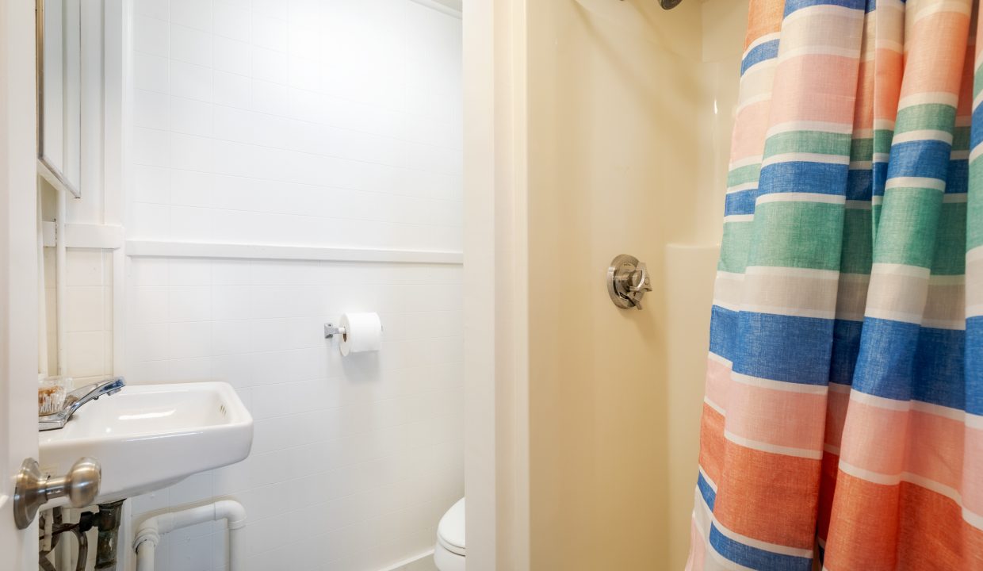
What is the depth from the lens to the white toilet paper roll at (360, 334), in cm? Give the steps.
Edges: (360, 312), (360, 353)
Actual span parallel to the image plane: about 14.5 cm
Span in the image = 353 - 312 = 41 px
Focal length: about 440 px
Distance from the camera = focal length * actual span / span in the image = 440 * 14.5 / 41 = 155.6 cm
